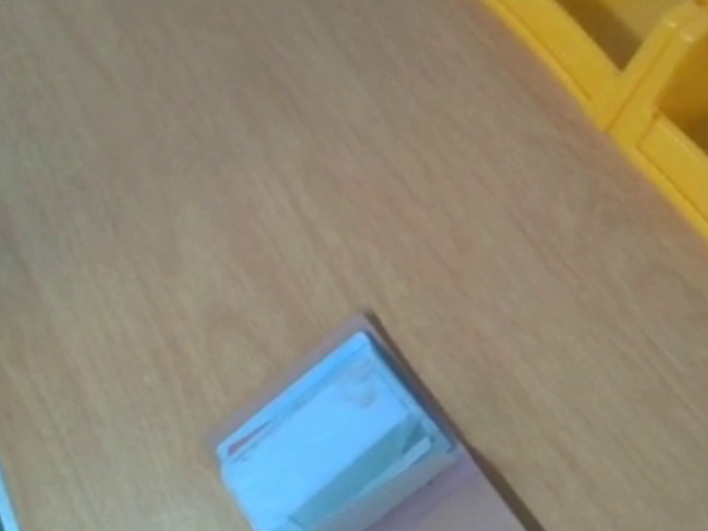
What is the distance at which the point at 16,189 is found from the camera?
547mm

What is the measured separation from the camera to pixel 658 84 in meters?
0.375

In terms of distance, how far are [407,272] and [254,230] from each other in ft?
0.307

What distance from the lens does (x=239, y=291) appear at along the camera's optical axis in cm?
47.1

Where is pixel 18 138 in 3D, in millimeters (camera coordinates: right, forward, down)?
(-222, 562, -84)

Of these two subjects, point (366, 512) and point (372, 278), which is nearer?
point (366, 512)

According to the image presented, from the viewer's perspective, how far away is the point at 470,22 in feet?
1.599

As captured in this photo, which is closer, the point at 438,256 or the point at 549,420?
the point at 549,420

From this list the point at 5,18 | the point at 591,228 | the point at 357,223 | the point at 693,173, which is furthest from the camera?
the point at 5,18

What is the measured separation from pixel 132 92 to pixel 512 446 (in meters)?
0.325

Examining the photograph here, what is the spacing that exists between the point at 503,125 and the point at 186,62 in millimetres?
212

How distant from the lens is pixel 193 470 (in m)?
0.442

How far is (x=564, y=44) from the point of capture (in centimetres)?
41.8

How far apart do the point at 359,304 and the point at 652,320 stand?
0.469 ft

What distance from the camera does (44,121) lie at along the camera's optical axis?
0.560 metres

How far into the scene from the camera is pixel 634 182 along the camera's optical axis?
16.71 inches

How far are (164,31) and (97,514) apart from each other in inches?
11.87

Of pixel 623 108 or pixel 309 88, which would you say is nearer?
pixel 623 108

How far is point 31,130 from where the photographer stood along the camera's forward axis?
0.561 metres

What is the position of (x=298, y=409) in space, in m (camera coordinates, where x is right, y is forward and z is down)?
(-0.027, 0.425, 0.069)

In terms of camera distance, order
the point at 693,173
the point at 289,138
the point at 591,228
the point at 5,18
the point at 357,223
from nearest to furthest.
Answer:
the point at 693,173
the point at 591,228
the point at 357,223
the point at 289,138
the point at 5,18

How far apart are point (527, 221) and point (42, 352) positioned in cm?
28.2

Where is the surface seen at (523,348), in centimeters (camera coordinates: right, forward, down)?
(8.0, 41.3, 3.9)
